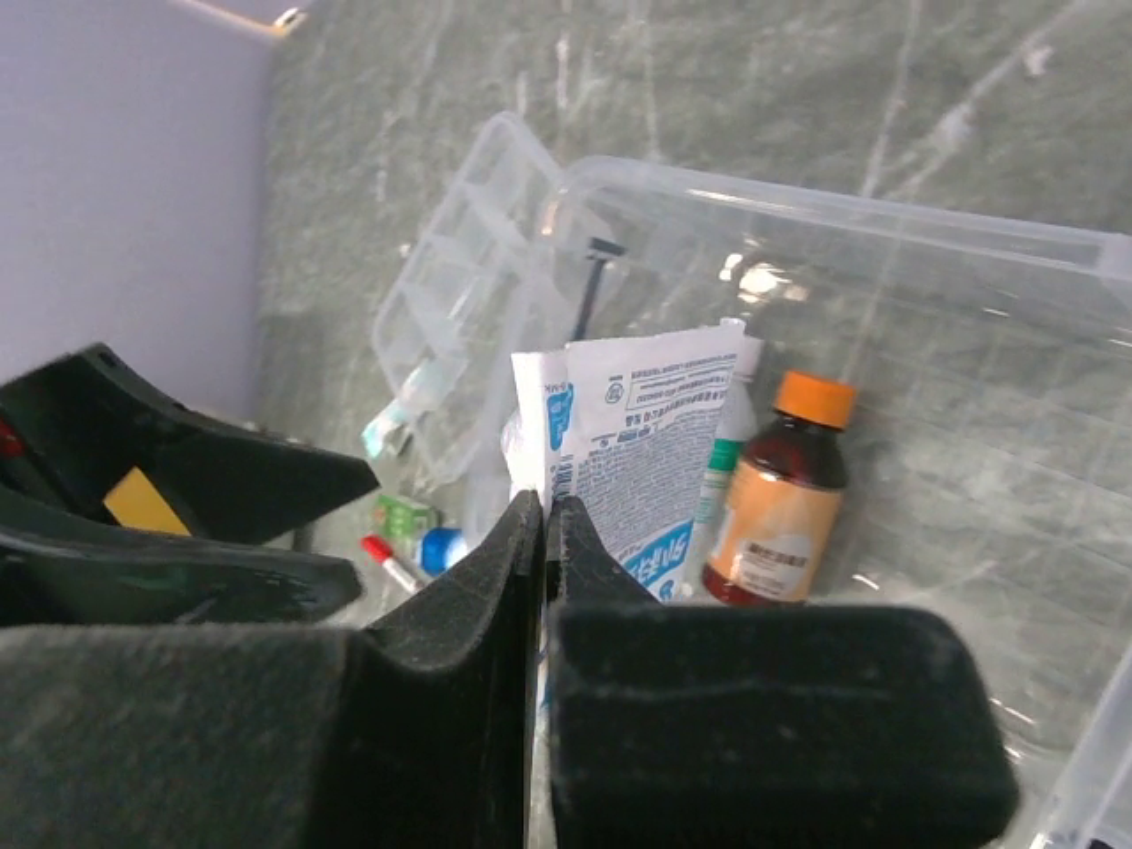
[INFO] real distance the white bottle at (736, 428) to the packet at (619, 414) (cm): 15.7
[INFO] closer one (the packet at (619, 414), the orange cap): packet
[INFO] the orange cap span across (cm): 1.6
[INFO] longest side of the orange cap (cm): 2.8
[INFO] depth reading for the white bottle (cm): 30.1
